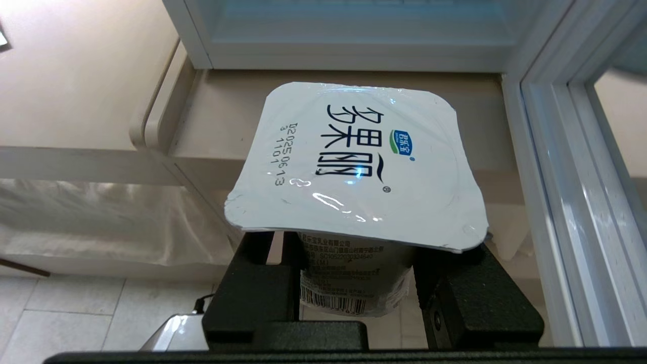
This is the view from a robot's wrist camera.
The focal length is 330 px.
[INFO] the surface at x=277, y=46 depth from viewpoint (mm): 341
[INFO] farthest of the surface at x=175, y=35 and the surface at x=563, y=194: surface at x=175, y=35
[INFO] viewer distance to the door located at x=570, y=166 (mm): 244
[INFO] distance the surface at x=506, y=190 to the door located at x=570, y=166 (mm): 114
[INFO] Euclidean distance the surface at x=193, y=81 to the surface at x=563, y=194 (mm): 382
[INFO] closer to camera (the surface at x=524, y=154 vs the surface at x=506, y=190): surface at x=524, y=154
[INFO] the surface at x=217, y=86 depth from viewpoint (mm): 377
